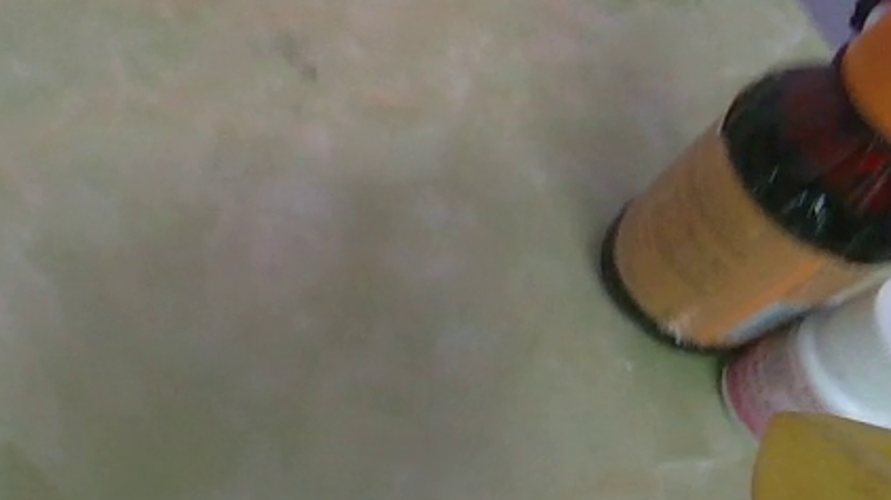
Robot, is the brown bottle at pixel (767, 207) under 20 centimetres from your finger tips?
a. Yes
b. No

a.

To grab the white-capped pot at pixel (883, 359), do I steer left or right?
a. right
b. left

a.

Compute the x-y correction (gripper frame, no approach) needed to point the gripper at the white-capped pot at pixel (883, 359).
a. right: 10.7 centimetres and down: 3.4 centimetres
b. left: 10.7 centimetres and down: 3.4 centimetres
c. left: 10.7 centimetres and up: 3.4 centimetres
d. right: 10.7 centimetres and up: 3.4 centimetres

a.

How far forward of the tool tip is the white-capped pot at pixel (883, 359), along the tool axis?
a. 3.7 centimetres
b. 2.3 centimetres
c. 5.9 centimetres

c.

